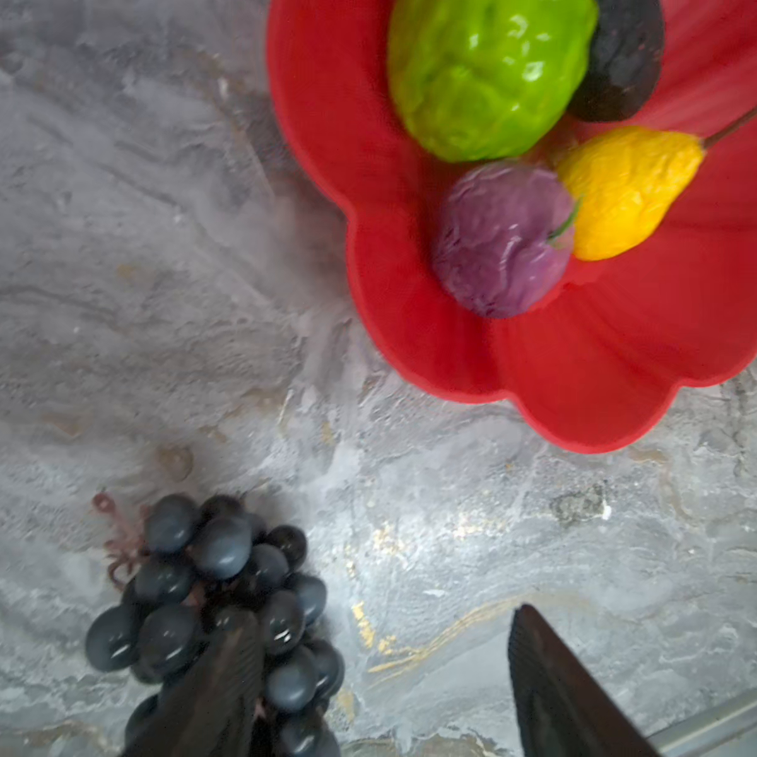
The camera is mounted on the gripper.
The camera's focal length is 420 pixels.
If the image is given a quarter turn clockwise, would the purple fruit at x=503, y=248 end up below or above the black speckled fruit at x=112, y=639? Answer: below
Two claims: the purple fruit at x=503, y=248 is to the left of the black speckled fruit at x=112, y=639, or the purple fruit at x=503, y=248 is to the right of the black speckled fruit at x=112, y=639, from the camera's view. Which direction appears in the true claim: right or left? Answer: right
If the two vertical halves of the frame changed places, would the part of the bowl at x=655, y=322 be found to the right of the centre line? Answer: no
